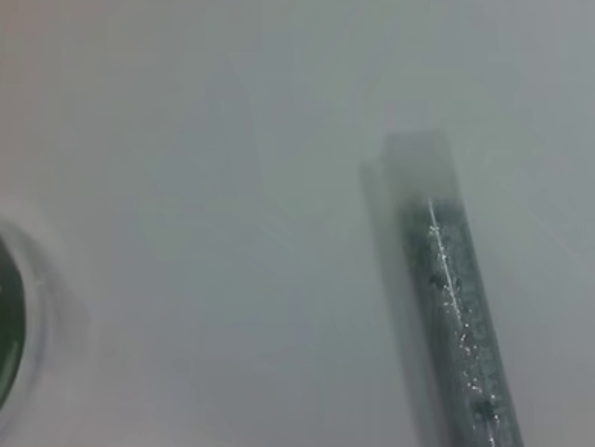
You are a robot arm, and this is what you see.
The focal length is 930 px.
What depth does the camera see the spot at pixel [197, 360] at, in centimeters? 20.8 cm
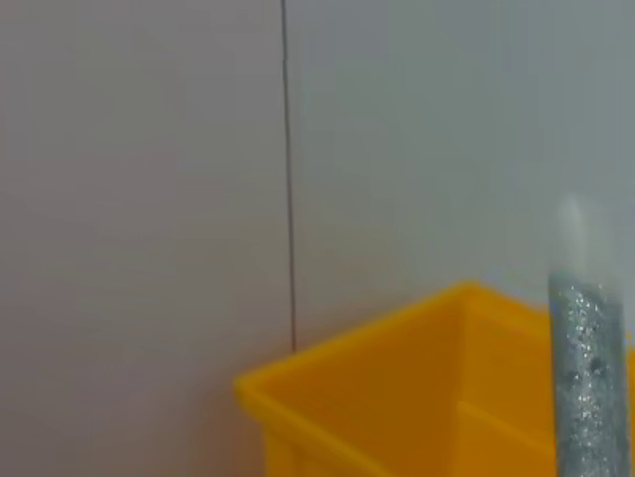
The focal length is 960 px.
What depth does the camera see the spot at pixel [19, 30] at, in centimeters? 31.2 cm
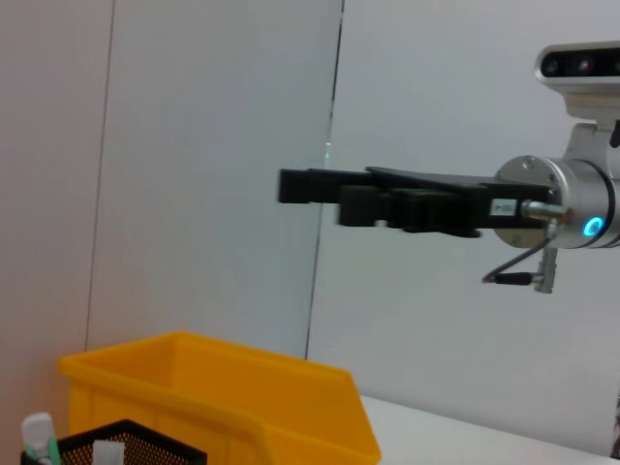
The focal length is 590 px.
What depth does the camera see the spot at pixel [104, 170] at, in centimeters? 50.4 cm
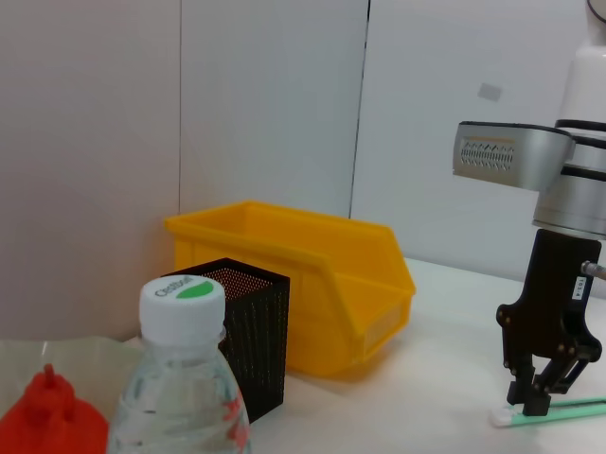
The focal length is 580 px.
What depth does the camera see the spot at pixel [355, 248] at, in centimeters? 60.7 cm
